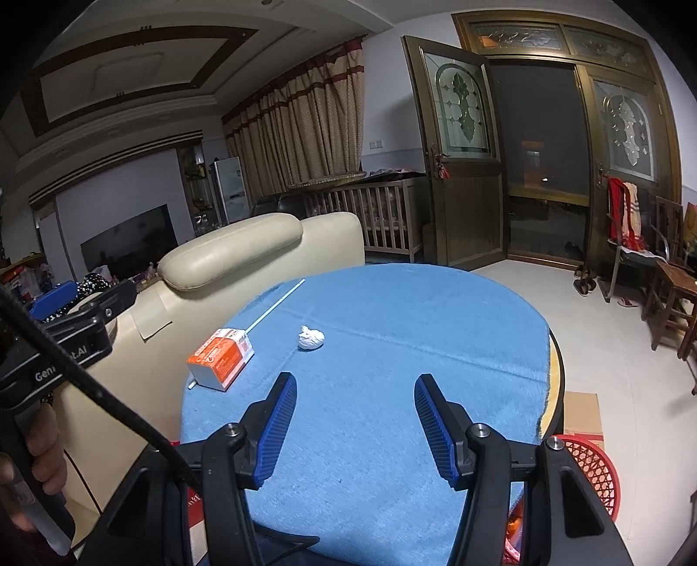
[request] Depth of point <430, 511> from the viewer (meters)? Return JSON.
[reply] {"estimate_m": 0.243}
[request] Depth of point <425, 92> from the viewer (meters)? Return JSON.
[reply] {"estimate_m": 1.460}
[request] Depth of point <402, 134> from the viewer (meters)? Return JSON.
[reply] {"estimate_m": 2.394}
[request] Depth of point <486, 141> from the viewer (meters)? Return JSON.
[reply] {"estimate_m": 1.814}
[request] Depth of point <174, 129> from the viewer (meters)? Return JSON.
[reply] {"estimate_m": 2.942}
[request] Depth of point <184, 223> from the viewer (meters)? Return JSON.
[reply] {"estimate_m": 3.491}
